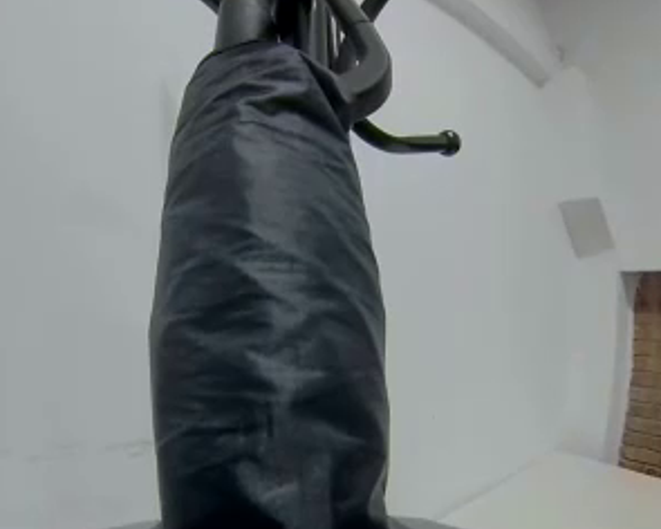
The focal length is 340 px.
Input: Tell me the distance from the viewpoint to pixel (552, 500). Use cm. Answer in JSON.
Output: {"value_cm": 74.8}
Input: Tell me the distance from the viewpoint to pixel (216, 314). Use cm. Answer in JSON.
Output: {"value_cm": 8.3}
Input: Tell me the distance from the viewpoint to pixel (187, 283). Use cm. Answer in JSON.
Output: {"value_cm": 8.7}
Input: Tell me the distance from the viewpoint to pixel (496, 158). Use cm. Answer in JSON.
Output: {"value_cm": 101.5}
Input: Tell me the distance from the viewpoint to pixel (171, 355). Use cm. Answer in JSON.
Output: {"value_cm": 8.1}
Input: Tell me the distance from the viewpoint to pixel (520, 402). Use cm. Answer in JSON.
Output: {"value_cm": 92.3}
